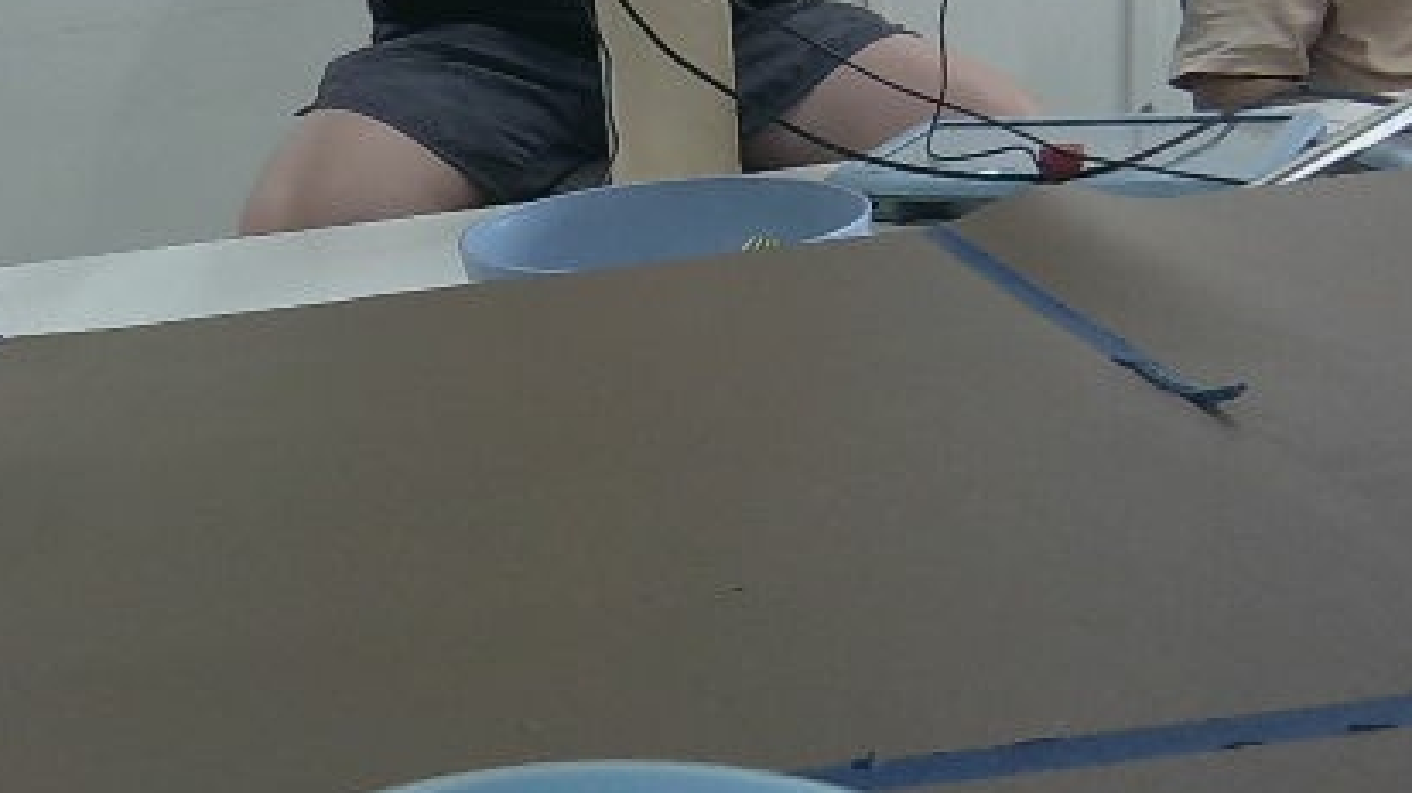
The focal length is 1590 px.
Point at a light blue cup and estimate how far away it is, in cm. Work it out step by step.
Location: (661, 220)
Endpoints: (459, 245), (863, 196)
Span in pixels = √((863 - 459)² + (245 - 196)²) = 407 px
Actual span ≈ 19.8 cm
Depth = focal length · actual span / span in pixels = 1590 · 19.8 / 407 = 77.4 cm
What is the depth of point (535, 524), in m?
0.41
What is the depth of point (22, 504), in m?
0.48
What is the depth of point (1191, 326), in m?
0.51
